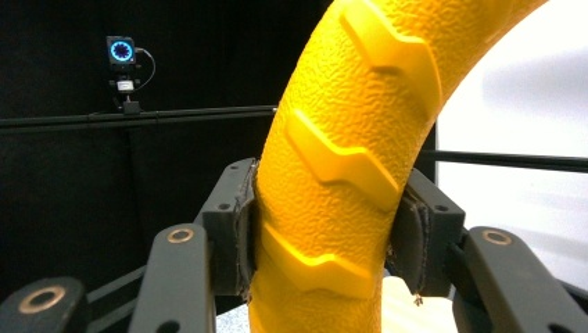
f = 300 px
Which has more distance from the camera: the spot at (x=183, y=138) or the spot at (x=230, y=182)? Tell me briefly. The spot at (x=183, y=138), by depth.
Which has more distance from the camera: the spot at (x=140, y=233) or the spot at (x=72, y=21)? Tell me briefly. The spot at (x=140, y=233), by depth.
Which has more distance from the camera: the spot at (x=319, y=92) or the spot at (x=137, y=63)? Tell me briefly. The spot at (x=137, y=63), by depth.
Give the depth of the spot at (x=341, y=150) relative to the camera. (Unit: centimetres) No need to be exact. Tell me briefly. It's about 7 cm away.
